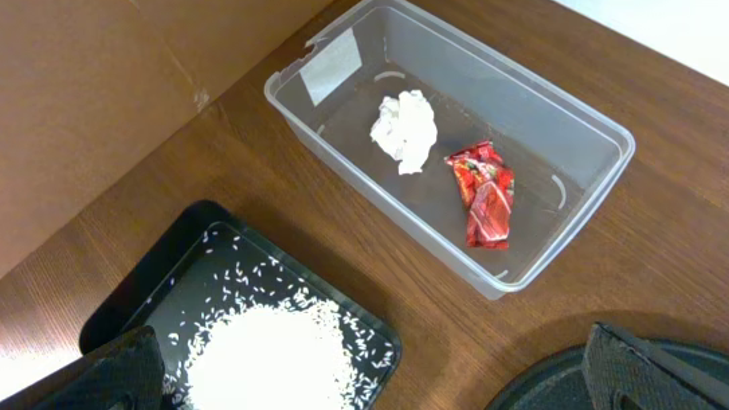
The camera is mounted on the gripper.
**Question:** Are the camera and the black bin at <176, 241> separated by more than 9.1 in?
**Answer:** yes

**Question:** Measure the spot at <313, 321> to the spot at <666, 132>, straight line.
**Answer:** 17.0 in

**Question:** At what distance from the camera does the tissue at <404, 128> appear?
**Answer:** 18.9 in

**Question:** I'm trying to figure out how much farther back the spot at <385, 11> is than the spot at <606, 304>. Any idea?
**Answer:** 3.4 in

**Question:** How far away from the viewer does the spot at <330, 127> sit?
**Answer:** 20.8 in

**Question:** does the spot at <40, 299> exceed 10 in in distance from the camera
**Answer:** yes

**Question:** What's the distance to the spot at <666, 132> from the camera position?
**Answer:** 18.4 in

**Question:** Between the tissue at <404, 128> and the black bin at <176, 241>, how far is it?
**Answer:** 10.6 in

